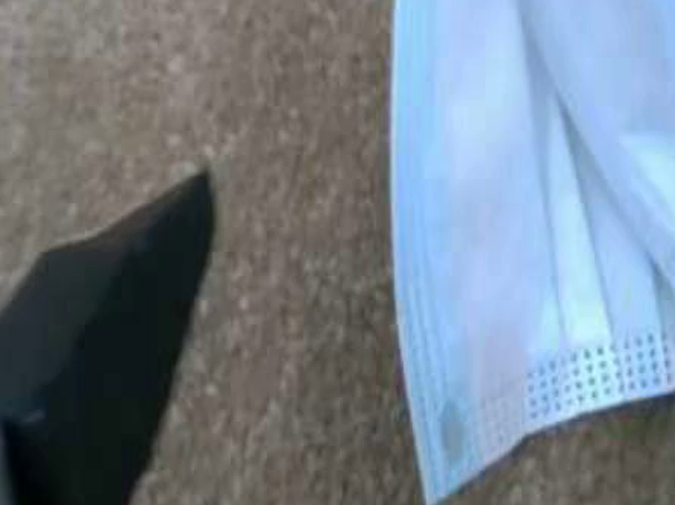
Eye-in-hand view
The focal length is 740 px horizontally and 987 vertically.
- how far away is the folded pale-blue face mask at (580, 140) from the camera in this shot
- From the lens, the folded pale-blue face mask at (580, 140) is about 14.6cm away.
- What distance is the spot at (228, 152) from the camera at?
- The spot at (228, 152) appears at a camera distance of 16.0cm.
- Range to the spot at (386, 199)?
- From the viewpoint of this photo, the spot at (386, 199) is 15.1cm away.
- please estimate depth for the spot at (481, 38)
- The spot at (481, 38) has a depth from the camera of 15.1cm.
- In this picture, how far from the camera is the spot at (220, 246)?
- The spot at (220, 246) has a depth from the camera of 15.4cm.
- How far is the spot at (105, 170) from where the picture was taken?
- From where the picture was taken, the spot at (105, 170) is about 16.3cm away.
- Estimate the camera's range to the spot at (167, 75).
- The depth of the spot at (167, 75) is 16.7cm.
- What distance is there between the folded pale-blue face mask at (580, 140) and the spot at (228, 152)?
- The distance separating the folded pale-blue face mask at (580, 140) and the spot at (228, 152) is roughly 7.4cm.
